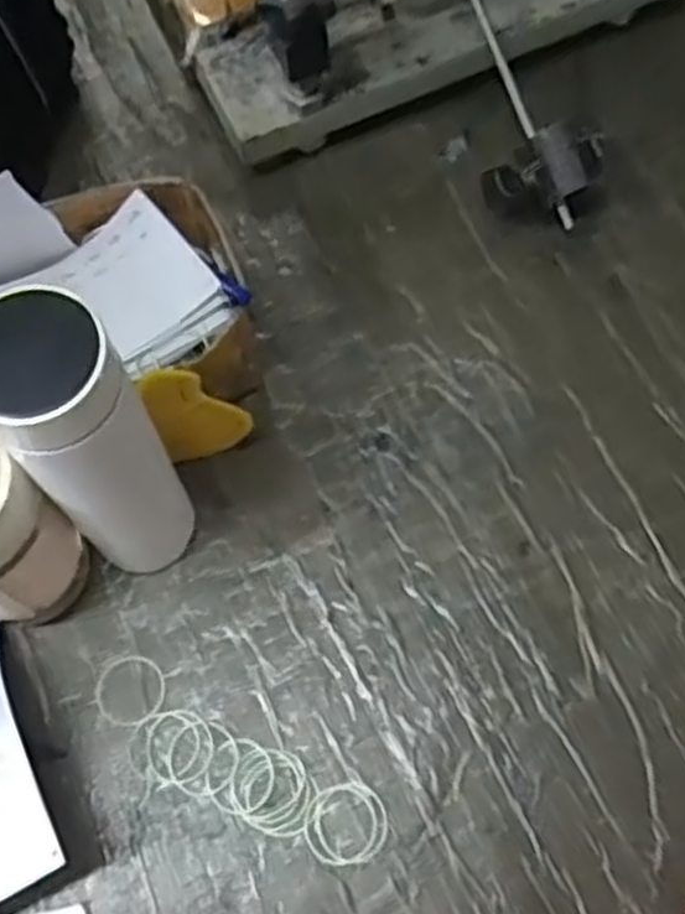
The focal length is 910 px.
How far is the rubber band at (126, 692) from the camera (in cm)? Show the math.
Opposite edges: (131, 655), (131, 729)
True span ~ 4.5 cm
Apparent span = 729 - 655 = 74 px
Depth = focal length * true span / apparent span = 910 * 4.5 / 74 = 55.3 cm
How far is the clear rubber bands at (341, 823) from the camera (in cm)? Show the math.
Opposite edges: (349, 779), (349, 868)
True span ~ 5.0 cm
Apparent span = 868 - 779 = 89 px
Depth = focal length * true span / apparent span = 910 * 5.0 / 89 = 51.1 cm
